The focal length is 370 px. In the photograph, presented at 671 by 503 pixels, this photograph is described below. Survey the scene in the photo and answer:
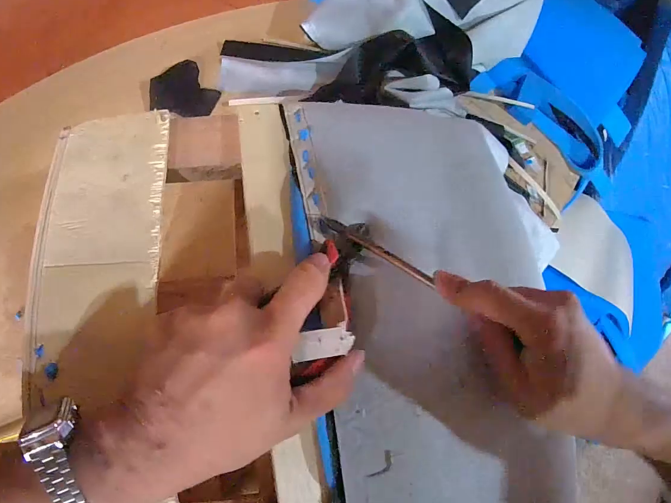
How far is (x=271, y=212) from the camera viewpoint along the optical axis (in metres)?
0.237

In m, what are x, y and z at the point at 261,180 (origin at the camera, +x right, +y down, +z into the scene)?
(-0.051, -0.050, 0.248)

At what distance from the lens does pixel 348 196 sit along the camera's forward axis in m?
0.247

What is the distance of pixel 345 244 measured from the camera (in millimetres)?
232

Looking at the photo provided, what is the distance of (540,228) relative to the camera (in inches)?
36.48

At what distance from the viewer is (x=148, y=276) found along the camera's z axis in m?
0.197

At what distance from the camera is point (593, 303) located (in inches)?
67.46

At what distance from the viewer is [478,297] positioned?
0.187m

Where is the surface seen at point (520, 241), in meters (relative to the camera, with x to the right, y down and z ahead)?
(0.155, -0.010, 0.279)

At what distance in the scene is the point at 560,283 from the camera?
157.7 centimetres

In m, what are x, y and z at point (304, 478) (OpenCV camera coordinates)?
(-0.013, 0.123, 0.171)

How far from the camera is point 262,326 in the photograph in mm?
158
